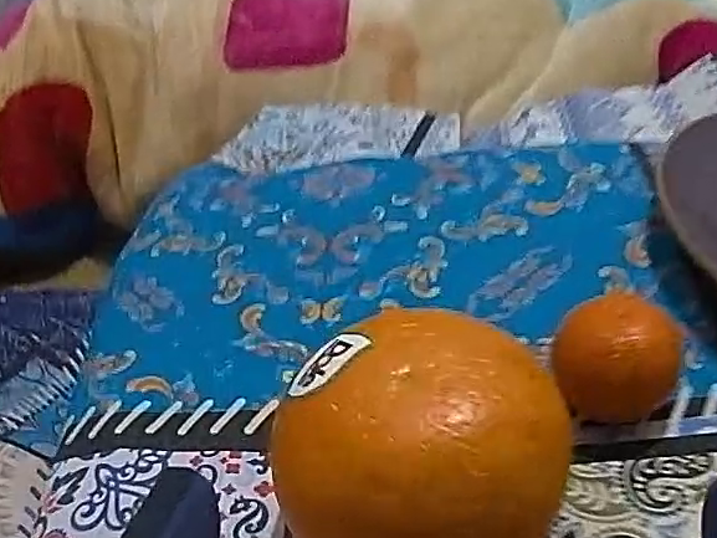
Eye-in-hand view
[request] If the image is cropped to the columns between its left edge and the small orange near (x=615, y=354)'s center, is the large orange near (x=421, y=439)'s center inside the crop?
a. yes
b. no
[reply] a
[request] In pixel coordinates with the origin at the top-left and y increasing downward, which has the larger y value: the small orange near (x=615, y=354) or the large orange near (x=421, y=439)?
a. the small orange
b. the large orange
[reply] b
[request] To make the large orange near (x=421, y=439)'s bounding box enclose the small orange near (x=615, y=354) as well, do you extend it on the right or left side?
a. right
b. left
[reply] a
